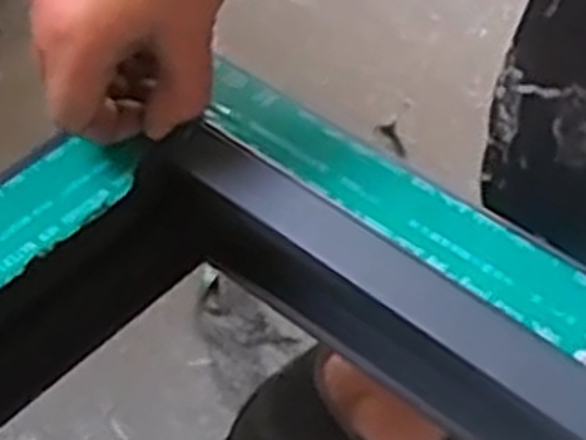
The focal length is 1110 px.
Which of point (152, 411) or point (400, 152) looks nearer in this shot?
point (152, 411)

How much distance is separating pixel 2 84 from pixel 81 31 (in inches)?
17.08

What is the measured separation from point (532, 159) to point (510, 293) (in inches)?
4.17

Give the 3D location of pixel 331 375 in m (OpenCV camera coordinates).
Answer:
(0.020, 0.084, 0.609)

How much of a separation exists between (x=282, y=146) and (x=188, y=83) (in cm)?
6.2

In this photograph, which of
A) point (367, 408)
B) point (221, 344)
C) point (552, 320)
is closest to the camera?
point (552, 320)

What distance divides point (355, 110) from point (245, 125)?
1.084 ft

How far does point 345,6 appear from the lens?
0.923 m

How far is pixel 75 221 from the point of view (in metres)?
0.453

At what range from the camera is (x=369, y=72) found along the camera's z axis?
0.864 meters

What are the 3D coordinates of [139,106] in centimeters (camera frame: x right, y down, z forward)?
(-6.6, -4.9, 47.7)

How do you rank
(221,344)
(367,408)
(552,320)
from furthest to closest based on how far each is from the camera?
(221,344) → (367,408) → (552,320)

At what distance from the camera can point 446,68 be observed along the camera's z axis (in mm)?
870

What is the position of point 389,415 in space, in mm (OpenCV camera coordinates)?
(49, 100, 576)

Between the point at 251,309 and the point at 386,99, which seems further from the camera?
the point at 386,99

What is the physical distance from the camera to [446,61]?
2.875 feet

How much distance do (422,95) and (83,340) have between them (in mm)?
439

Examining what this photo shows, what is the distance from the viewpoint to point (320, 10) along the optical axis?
0.912 metres

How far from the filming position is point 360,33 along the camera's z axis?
895 mm

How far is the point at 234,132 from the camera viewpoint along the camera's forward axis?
50.5cm

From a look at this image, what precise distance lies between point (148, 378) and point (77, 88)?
0.250 meters

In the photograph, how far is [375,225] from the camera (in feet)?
1.532

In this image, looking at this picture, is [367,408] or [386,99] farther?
[386,99]
